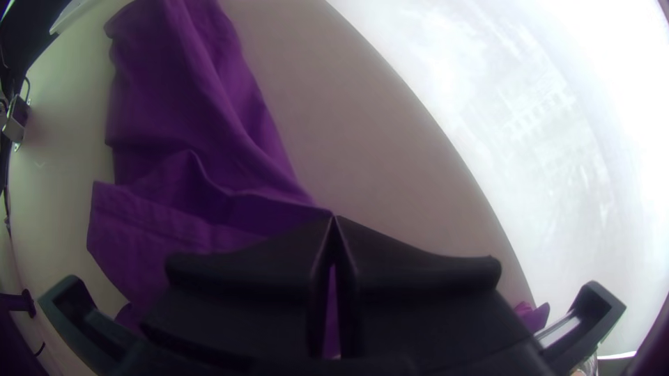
1. how far away is the point at (318, 30) from the camera in this shot
Use a full sentence.
The camera is separated from the point at (318, 30) by 30.4 centimetres.
2. From the camera's point of view, is the point at (524, 99) or the point at (341, 71) farther away? Use a full sentence.
Of the two, the point at (341, 71) and the point at (524, 99), the farther is the point at (524, 99).
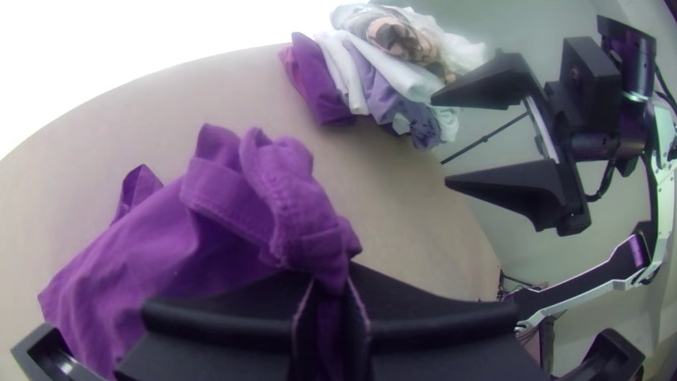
3. how far away is the point at (414, 107) from the camera in this shot
Use a full sentence.
The camera is separated from the point at (414, 107) by 37.2 centimetres.
4. From the camera's point of view, is the point at (431, 79) or the point at (432, 185) farther away? Use a full sentence.
Of the two, the point at (432, 185) and the point at (431, 79), the farther is the point at (432, 185).
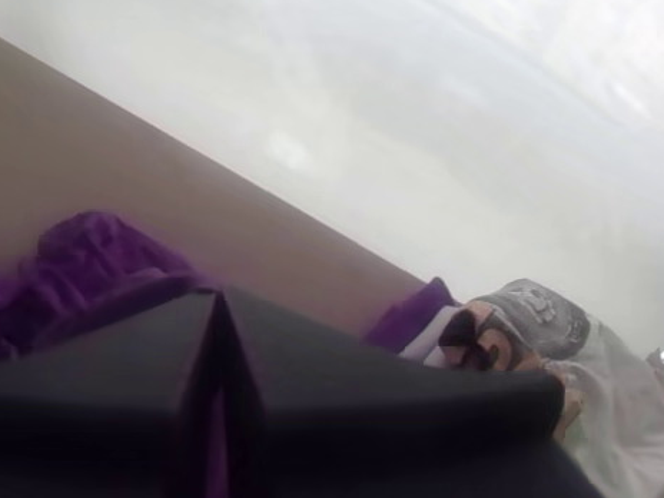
5. how far away is the point at (29, 22) from the camera in this shot
Use a full sentence.
The camera is separated from the point at (29, 22) by 76.3 centimetres.
6. From the camera's point of view, is the point at (50, 13) or the point at (424, 45) farther away? Use a full sentence.
Of the two, the point at (424, 45) and the point at (50, 13), the farther is the point at (50, 13).
